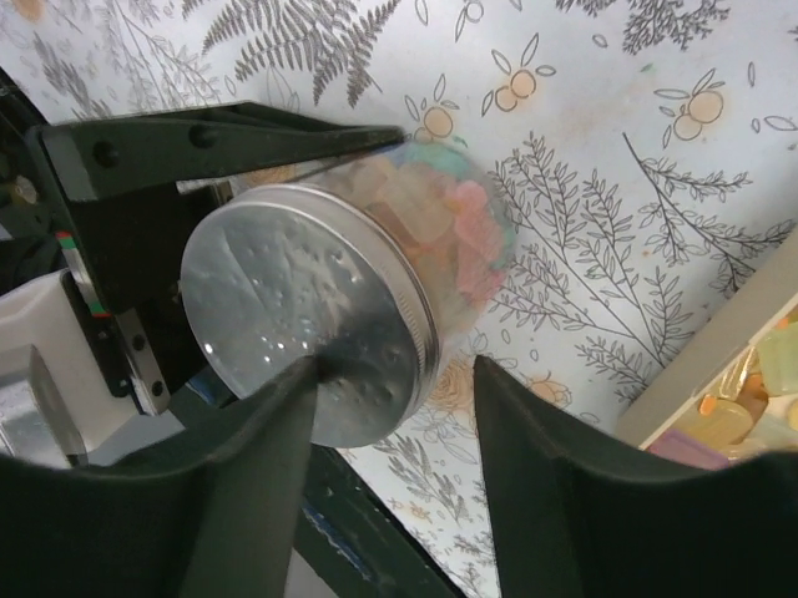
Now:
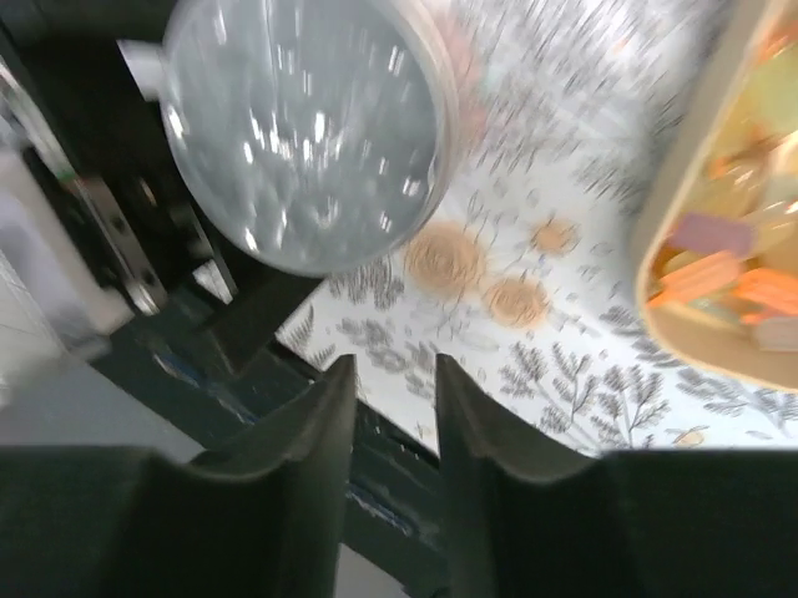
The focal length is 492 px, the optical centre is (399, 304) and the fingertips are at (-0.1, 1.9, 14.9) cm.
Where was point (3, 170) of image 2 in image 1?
[42, 296]
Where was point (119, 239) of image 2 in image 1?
[136, 357]
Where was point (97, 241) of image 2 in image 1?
[118, 357]
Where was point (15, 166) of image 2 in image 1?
[55, 291]
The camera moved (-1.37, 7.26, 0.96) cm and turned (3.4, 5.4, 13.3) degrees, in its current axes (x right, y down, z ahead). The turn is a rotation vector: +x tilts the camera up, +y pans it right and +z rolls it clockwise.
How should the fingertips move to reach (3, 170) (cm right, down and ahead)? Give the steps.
Same point in image 1: (42, 296)
Lens distortion: small
Corrected for the turn = (42, 296) rotated by (-3.4, -5.4, -13.3) degrees = (-24, 421)
Disparity in y = 421 - 170 = 251 px
Pixels from centre = 421 - 304 = 117 px
Depth = (focal length · move down - pixels from centre · move ahead) / disparity = (492 · 7.26 - 117 · 0.96) / 251 = (3571.92 - 112.32) / 251 = 3459.6 / 251 = 13.8 cm
Right of the camera ≈ -11.3 cm
Down from the camera ≈ -3.8 cm
From the fingertips = (right, down, depth) - fingertips = (-11.3, -3.8, 13.8) - (-0.1, 1.9, 14.9) = (-11.2, -5.7, -1.1) cm
Between the fingers? no
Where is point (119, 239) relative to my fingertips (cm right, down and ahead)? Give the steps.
Same point in image 1: (136, 357)
Lens distortion: small
Corrected for the turn = (136, 357) rotated by (-3.4, -5.4, -13.3) degrees = (94, 459)
Disparity in y = 459 - 239 = 220 px
Pixels from centre = 459 - 304 = 155 px
Depth = (focal length · move down - pixels from centre · move ahead) / disparity = (492 · 7.26 - 155 · 0.96) / 220 = (3571.92 - 148.8) / 220 = 3423.12 / 220 = 15.6 cm
Right of the camera = (x - centre x) · depth / focal length = (119 - 399) · 15.6 / 492 = -8.9 cm
Down from the camera = (y - centre y) · depth / focal length = (239 - 304) · 15.6 / 492 = -2.1 cm
From the fingertips = (right, down, depth) - fingertips = (-8.9, -2.1, 15.6) - (-0.1, 1.9, 14.9) = (-8.8, -4.0, 0.7) cm
Between the fingers? no
